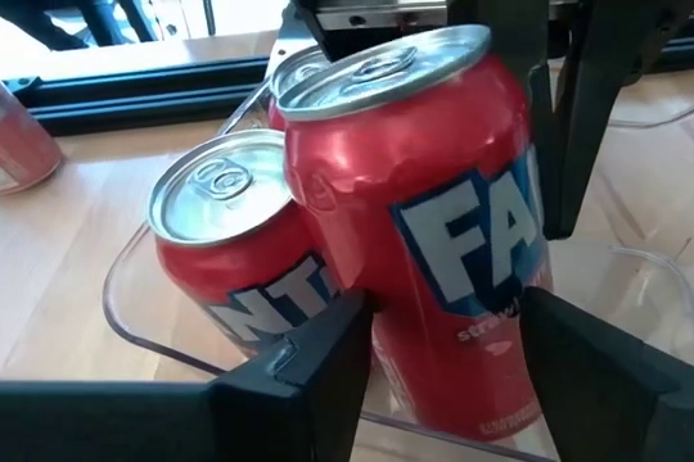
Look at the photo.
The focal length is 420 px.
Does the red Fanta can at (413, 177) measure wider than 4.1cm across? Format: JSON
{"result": true}
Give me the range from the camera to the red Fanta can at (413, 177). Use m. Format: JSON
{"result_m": 0.085}
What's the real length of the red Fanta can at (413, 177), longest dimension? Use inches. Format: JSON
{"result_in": 4.3}
